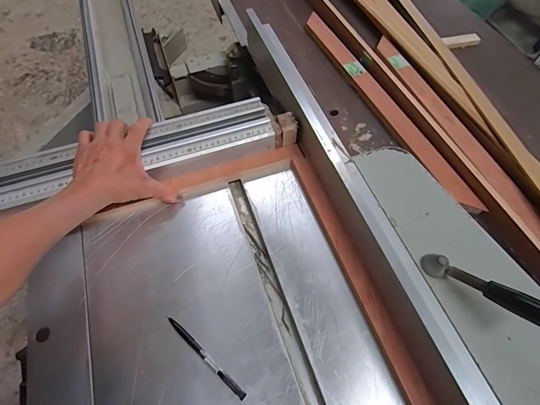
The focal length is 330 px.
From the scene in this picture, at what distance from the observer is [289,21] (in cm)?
81.9

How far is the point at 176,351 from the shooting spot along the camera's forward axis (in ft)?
1.420

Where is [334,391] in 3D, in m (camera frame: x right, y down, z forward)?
(0.082, 0.240, 0.413)

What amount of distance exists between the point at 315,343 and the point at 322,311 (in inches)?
1.73

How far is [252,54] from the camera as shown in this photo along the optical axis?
77.3 cm

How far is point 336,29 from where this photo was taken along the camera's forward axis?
775mm

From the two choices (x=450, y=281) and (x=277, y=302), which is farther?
(x=277, y=302)

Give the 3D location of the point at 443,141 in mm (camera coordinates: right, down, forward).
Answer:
(318, -112, 596)

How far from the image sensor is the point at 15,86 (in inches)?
78.08

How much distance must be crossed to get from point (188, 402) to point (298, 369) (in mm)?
146

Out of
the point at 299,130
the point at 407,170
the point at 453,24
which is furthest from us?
the point at 453,24

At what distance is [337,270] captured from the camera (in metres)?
0.487

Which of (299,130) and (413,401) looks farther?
(299,130)

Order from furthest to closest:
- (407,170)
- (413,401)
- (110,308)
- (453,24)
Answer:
(453,24), (407,170), (110,308), (413,401)

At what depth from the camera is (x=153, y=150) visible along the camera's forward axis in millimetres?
526

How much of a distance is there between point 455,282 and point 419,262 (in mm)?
49

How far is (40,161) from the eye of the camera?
20.14 inches

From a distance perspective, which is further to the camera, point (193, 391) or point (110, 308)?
point (110, 308)

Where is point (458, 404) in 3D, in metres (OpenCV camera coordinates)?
(0.230, 0.246, 0.398)

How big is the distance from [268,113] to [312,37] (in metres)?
0.329

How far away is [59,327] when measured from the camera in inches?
17.94

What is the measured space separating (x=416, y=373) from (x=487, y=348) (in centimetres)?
9.0

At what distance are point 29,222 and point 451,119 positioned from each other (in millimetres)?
694
